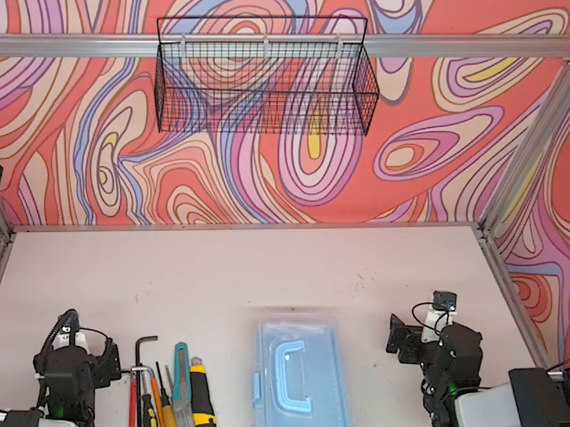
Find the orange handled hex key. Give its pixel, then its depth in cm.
(152, 378), 97.2 cm
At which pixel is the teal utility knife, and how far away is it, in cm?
(182, 362), 98.4 cm
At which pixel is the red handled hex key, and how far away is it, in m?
(132, 396), 0.939 m
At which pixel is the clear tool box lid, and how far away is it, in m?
(301, 397), 0.815 m
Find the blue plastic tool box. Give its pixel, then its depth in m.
(302, 404), 0.811 m
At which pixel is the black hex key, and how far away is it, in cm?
(138, 341), 102.5 cm
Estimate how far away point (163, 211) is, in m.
1.247
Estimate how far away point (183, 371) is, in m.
0.964
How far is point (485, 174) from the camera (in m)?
1.184
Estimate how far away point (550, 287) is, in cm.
105.6
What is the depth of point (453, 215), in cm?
128.1
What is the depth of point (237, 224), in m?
1.278
